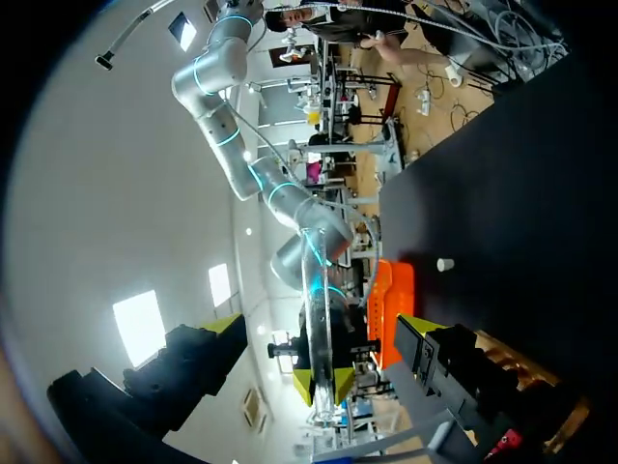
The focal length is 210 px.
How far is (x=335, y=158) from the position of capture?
4.502 meters

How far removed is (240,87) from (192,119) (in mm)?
2459

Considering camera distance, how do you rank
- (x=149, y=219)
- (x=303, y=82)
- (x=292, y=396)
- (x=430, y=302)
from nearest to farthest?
(x=430, y=302) < (x=149, y=219) < (x=303, y=82) < (x=292, y=396)

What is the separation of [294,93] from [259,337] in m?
6.878

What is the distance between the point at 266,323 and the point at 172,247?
3.737m

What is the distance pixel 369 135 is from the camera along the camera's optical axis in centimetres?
310.6

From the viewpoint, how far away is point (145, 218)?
4.941ft

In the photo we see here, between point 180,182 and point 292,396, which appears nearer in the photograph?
point 180,182

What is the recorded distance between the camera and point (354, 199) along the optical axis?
1890 mm

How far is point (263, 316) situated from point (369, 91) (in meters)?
5.277

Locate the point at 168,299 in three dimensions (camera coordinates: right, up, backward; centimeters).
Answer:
(-167.1, -63.0, -176.0)

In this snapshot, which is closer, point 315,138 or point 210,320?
point 210,320

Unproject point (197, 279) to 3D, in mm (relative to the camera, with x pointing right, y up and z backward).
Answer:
(-1675, -516, -2434)

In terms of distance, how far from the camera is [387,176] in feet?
7.331

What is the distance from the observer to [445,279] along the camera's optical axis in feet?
1.070

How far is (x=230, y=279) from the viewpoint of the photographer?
11.438ft

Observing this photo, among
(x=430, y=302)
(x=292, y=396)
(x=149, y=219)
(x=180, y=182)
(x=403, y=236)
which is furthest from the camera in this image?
(x=292, y=396)

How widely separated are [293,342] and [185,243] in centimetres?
262.4

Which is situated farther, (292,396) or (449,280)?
(292,396)

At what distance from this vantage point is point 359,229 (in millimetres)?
3955

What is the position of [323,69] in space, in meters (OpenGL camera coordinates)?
(0.064, 2.427, -2.116)

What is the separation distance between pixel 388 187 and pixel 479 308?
471 millimetres

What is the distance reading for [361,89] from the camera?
9.747 feet
